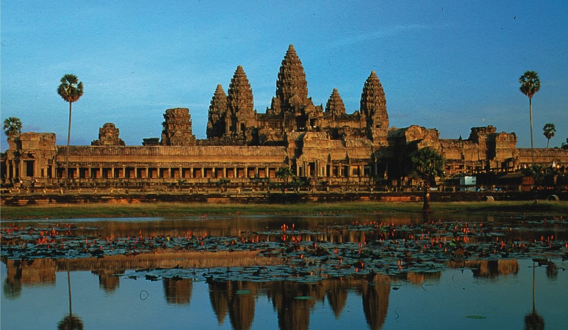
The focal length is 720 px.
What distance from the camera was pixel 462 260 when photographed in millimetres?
22344

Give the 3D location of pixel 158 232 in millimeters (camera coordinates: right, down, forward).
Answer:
(-5755, 3083, 33125)

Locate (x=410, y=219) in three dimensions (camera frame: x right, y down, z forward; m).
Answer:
(7.43, 3.18, 42.44)

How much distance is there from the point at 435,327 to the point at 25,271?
12.5 meters

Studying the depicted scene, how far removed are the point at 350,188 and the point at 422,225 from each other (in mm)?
39442

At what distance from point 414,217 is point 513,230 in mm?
11619

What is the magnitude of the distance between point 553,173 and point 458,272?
63723 millimetres

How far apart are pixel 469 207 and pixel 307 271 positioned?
3559cm

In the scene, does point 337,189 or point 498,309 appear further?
point 337,189

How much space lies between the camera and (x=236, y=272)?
786 inches

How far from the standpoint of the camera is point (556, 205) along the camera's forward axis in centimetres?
5003

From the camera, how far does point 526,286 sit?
60.1 ft

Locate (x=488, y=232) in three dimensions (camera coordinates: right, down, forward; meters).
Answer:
(9.15, 3.01, 32.38)

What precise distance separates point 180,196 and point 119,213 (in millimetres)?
10434

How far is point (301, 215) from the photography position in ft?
156

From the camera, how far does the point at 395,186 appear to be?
261ft

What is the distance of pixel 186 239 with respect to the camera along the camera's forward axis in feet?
95.5

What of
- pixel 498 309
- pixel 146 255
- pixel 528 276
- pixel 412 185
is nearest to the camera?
pixel 498 309

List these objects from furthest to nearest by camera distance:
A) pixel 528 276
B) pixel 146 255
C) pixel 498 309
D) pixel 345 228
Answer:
1. pixel 345 228
2. pixel 146 255
3. pixel 528 276
4. pixel 498 309

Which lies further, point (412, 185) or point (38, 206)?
point (412, 185)

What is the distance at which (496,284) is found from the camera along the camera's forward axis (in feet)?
60.8

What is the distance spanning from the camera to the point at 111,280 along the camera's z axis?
19344mm

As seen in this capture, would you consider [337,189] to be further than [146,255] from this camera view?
Yes
